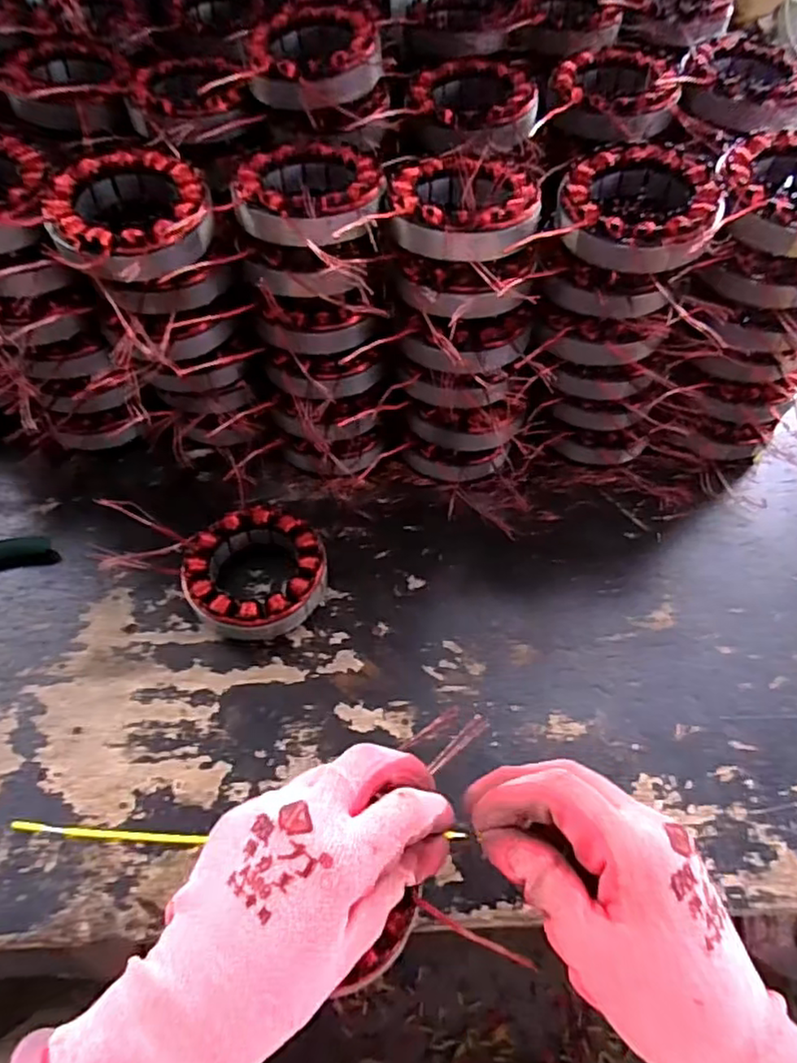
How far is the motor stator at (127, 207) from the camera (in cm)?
35.9
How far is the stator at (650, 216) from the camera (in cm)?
36.6
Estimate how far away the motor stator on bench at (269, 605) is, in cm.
41.2
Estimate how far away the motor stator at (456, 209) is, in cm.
36.7
